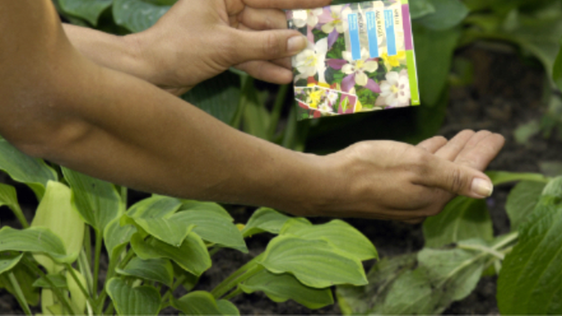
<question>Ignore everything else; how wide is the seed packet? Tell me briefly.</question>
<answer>About 8.2 centimeters, judging by the image.</answer>
